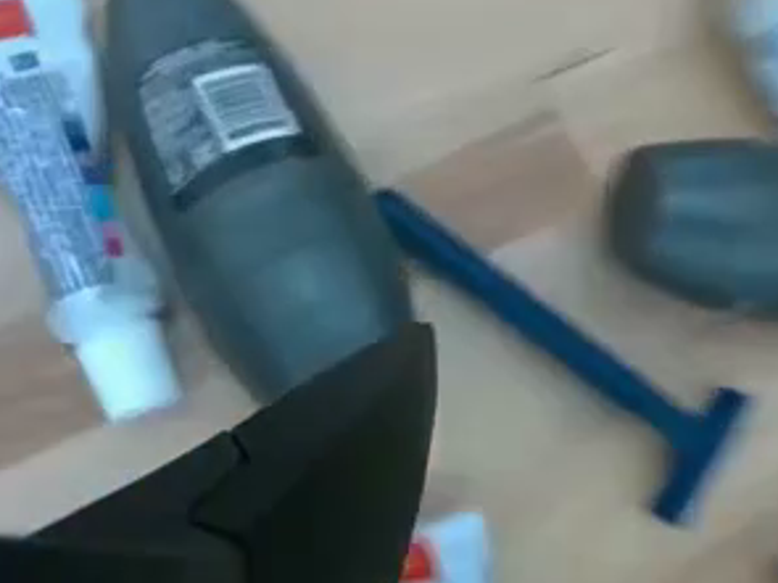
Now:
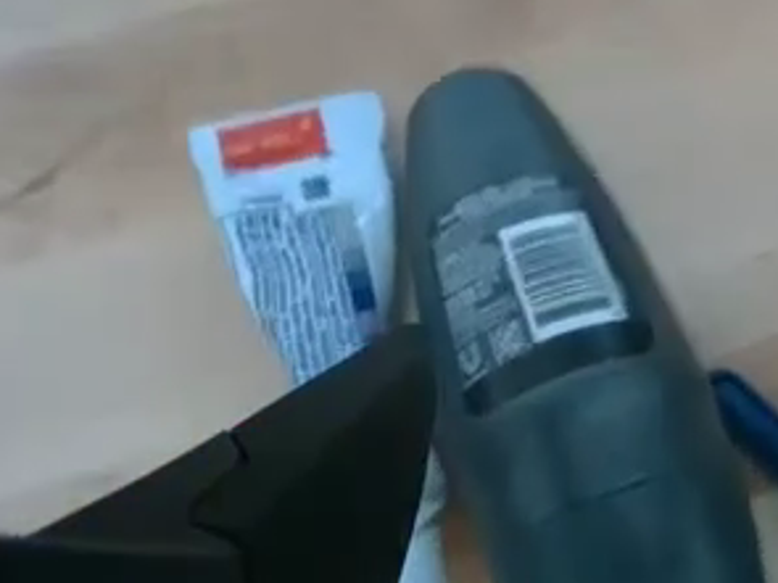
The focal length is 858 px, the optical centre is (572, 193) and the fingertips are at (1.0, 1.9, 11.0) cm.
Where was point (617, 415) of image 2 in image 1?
[294, 198]
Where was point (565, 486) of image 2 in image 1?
[258, 252]
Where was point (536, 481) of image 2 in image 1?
[234, 250]
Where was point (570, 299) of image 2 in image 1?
[254, 121]
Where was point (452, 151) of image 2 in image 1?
[148, 22]
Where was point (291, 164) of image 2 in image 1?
out of view
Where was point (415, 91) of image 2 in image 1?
out of view
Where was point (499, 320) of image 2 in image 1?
[197, 141]
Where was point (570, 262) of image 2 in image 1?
[253, 97]
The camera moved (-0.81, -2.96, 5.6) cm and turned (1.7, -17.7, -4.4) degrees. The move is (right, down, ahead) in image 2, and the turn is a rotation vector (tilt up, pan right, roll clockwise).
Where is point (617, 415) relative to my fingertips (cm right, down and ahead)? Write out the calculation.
In image 1: (294, 198)
Lens distortion: small
Corrected for the turn = (294, 198) rotated by (-1.7, 17.7, 4.4) degrees = (567, 212)
Shift in y = 212 - 415 = -203 px
Pixels from centre = 212 - 193 = 19 px
Depth = (focal length * move down - pixels from centre * move ahead) / shift = (858 * (-2.96) - 19 * 5.6) / (-203) = (-2539.68 - 106.4) / (-203) = -2646.08 / (-203) = 13.0 cm
Right of the camera = (x - centre x) * depth / focal length = (617 - 572) * 13.0 / 858 = 0.7 cm
Down from the camera = (y - centre y) * depth / focal length = (415 - 193) * 13.0 / 858 = 3.4 cm
Offset = (right, down, depth) - fingertips = (0.7, 3.4, 13.0) - (1.0, 1.9, 11.0) = (-0.3, 1.5, 2.0) cm
Would the fingertips close on that exact spot? no
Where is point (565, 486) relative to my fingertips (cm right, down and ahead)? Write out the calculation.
In image 1: (258, 252)
Lens distortion: small
Corrected for the turn = (258, 252) rotated by (-1.7, 17.7, 4.4) degrees = (531, 260)
Shift in y = 260 - 486 = -226 px
Pixels from centre = 260 - 193 = 67 px
Depth = (focal length * move down - pixels from centre * move ahead) / shift = (858 * (-2.96) - 67 * 5.6) / (-226) = (-2539.68 - 375.2) / (-226) = -2914.88 / (-226) = 12.9 cm
Right of the camera = (x - centre x) * depth / focal length = (565 - 572) * 12.9 / 858 = -0.1 cm
Down from the camera = (y - centre y) * depth / focal length = (486 - 193) * 12.9 / 858 = 4.4 cm
Offset = (right, down, depth) - fingertips = (-0.1, 4.4, 12.9) - (1.0, 1.9, 11.0) = (-1.1, 2.5, 1.9) cm
Would the fingertips close on that exact spot? no
